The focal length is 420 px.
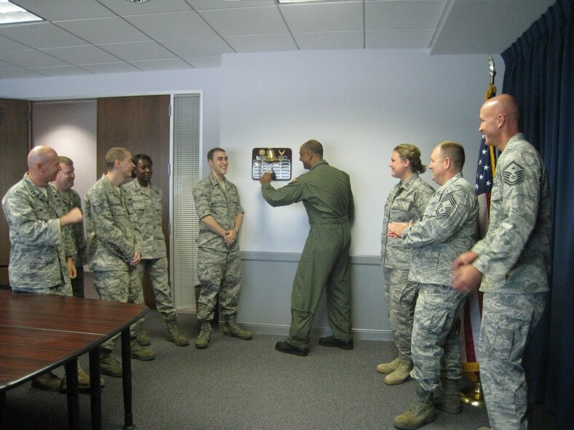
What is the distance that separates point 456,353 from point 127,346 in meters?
1.91

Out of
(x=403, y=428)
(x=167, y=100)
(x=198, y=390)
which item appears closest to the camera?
(x=403, y=428)

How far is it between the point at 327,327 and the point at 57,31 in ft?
11.5

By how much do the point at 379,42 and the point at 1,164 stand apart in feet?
14.8

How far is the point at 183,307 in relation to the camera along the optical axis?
473 cm

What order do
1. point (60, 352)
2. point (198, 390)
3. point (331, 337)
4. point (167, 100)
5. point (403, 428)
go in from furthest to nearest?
point (167, 100) → point (331, 337) → point (198, 390) → point (403, 428) → point (60, 352)

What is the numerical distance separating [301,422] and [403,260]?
124cm

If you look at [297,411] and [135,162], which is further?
[135,162]

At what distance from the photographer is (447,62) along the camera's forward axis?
3.73 meters

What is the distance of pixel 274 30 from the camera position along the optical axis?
135 inches

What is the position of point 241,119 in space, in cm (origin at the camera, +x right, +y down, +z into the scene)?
(-44, -92, 402)

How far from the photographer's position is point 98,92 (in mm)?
4871

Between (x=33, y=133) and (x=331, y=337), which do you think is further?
(x=33, y=133)

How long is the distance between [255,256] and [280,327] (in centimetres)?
71

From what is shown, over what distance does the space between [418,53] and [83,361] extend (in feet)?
12.5

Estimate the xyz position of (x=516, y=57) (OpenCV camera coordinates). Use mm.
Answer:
(1803, -1244, 3287)

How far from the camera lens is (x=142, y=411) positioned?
244 cm

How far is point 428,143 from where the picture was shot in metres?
3.75

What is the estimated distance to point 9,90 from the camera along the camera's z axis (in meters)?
5.12

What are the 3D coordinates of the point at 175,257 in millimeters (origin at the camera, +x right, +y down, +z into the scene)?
(-1262, 485, 4715)

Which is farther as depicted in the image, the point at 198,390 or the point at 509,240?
the point at 198,390

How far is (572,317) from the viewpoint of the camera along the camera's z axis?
2.17 m

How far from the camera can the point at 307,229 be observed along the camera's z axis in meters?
3.93
